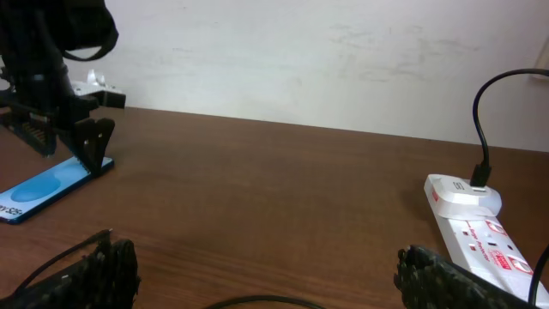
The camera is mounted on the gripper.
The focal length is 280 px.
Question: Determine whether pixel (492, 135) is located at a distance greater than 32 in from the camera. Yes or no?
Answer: No.

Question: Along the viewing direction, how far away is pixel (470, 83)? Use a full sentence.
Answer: The depth of pixel (470, 83) is 20.7 in.

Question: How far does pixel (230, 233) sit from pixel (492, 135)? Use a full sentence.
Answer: Between pixel (492, 135) and pixel (230, 233), the distance is 22.3 in.

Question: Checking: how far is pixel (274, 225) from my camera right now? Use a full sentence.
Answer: In camera coordinates, pixel (274, 225) has a depth of 13.8 in.

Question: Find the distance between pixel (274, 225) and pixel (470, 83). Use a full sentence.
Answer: The segment joining pixel (274, 225) and pixel (470, 83) has a length of 18.6 in.

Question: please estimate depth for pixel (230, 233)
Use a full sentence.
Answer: Pixel (230, 233) sits 13.3 in from the camera.

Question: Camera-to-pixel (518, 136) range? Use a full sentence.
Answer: Looking through the camera, pixel (518, 136) is about 21.8 in away.

